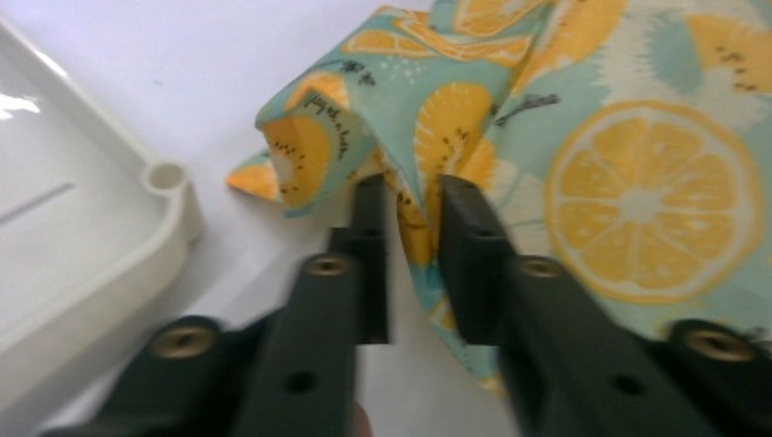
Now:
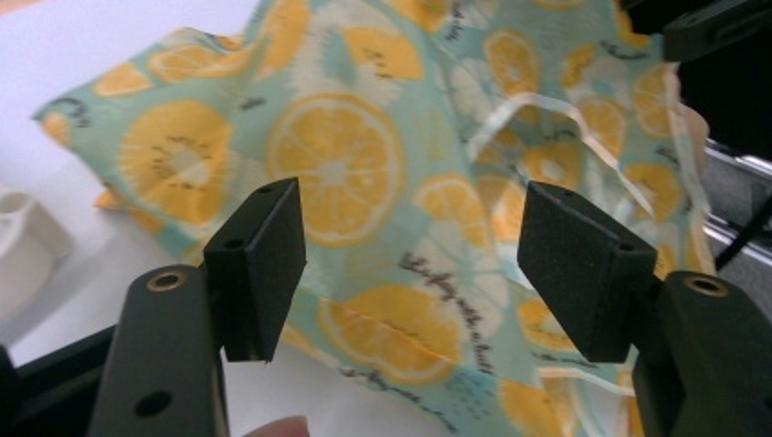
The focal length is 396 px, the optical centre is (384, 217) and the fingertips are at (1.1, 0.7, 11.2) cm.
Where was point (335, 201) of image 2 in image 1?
[638, 243]
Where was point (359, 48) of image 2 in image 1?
[709, 44]
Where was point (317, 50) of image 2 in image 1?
[641, 40]
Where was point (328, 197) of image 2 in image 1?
[627, 236]
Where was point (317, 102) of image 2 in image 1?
[637, 111]
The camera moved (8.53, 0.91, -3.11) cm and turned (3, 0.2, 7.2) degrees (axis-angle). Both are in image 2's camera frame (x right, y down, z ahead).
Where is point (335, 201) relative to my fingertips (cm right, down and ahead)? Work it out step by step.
Same point in image 1: (638, 243)
Lens distortion: small
With the camera's turn undone = (638, 243) rotated by (-3, -0.2, -7.2) degrees = (639, 232)
Disparity in x = 639 − 335 = 304 px
Pixels from centre = 639 − 384 = 255 px
Depth = (focal length × move right − pixels from centre × move ahead) / disparity = (396 × 8.53 − 255 × (-3.11)) / 304 = (3377.88 − (-793.05)) / 304 = 4170.93 / 304 = 13.7 cm
Right of the camera = (x − centre x) × depth / focal length = (335 − 384) × 13.7 / 396 = -1.7 cm
Down from the camera = (y − centre y) × depth / focal length = (201 − 217) × 13.7 / 396 = -0.6 cm
From the fingertips = (right, down, depth) − fingertips = (-1.7, -0.6, 13.7) − (1.1, 0.7, 11.2) = (-2.8, -1.3, 2.5) cm
Between the fingers? no
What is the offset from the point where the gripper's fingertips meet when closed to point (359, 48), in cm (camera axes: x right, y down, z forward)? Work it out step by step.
Same point in image 1: (709, 44)
Lens distortion: small
With the camera's turn undone = (709, 44) rotated by (-3, -0.2, -7.2) degrees = (677, 31)
Disparity in x = 677 − 359 = 318 px
Pixels from centre = 677 − 384 = 293 px
Depth = (focal length × move right − pixels from centre × move ahead) / disparity = (396 × 8.53 − 293 × (-3.11)) / 318 = (3377.88 − (-911.23)) / 318 = 4289.11 / 318 = 13.5 cm
Right of the camera = (x − centre x) × depth / focal length = (359 − 384) × 13.5 / 396 = -0.9 cm
Down from the camera = (y − centre y) × depth / focal length = (48 − 217) × 13.5 / 396 = -5.8 cm
From the fingertips = (right, down, depth) − fingertips = (-0.9, -5.8, 13.5) − (1.1, 0.7, 11.2) = (-2.0, -6.5, 2.3) cm
Between the fingers? no
